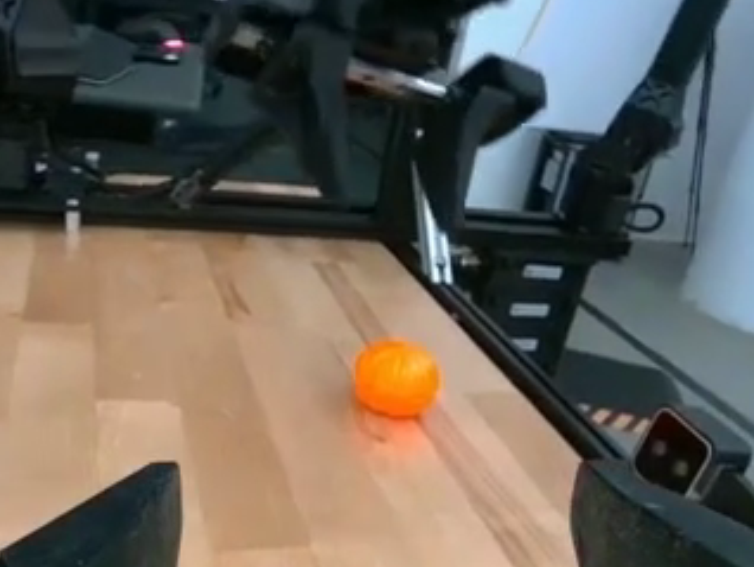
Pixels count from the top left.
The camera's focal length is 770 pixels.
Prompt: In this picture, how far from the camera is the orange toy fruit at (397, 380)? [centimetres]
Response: 45.9

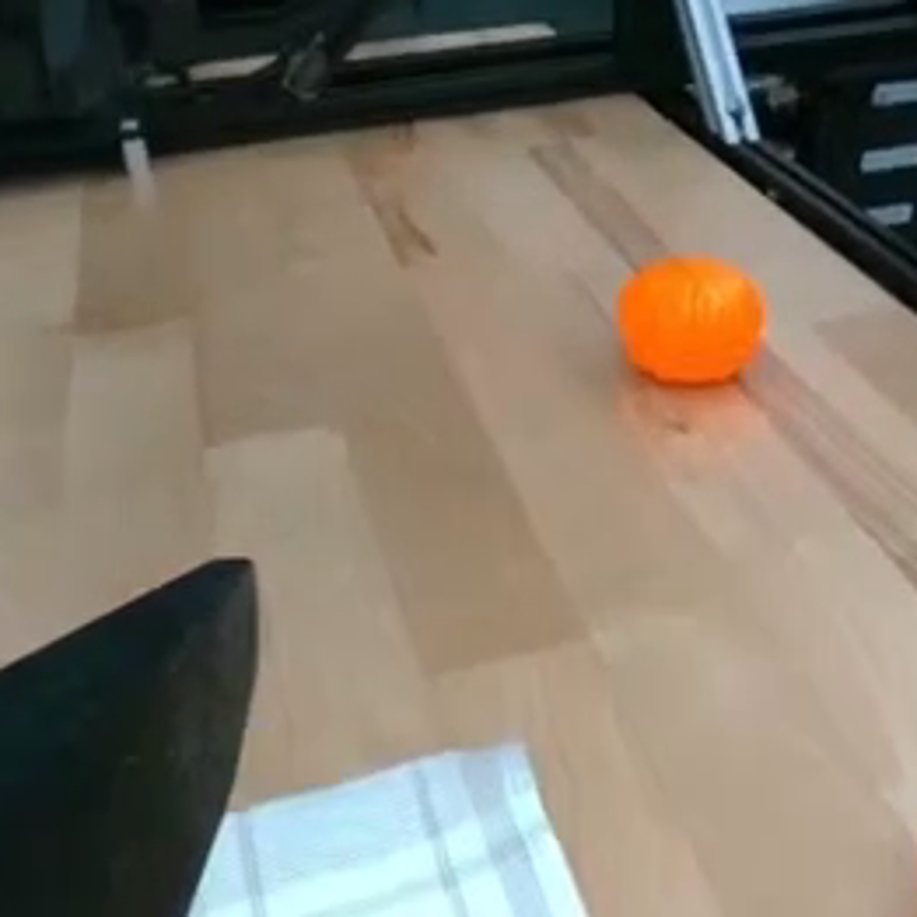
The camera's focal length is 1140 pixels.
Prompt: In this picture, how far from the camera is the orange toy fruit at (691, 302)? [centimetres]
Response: 40.2

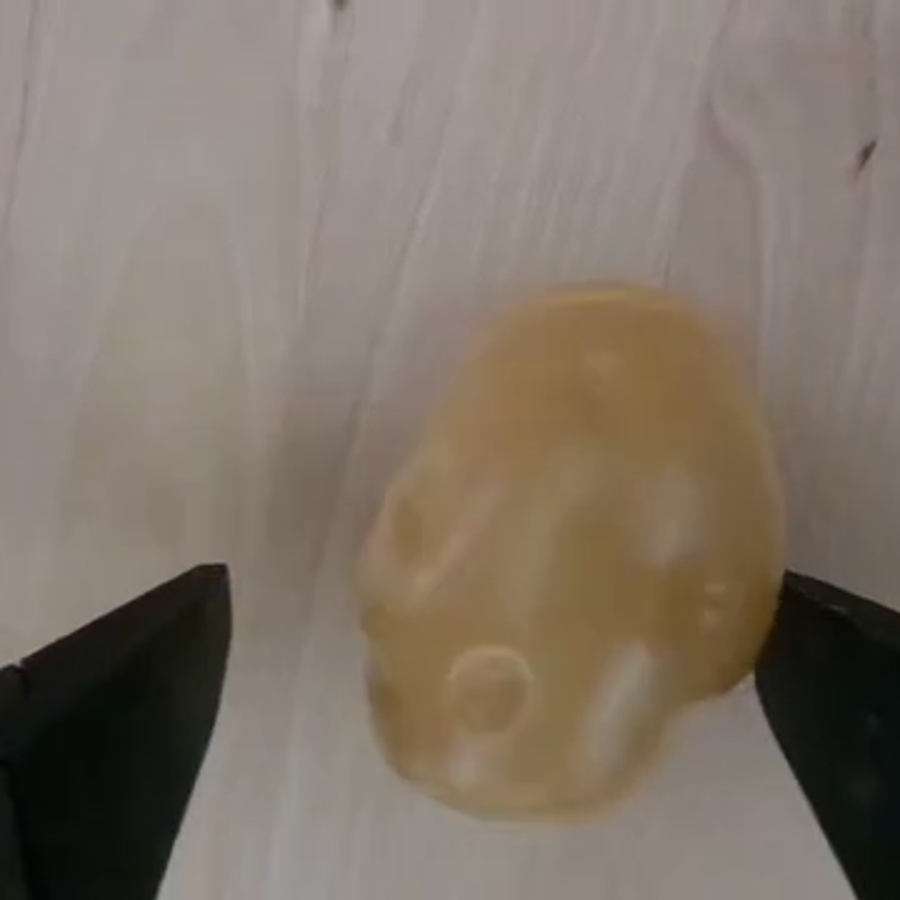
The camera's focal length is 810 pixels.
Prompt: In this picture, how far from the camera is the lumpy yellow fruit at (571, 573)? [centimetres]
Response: 8.3

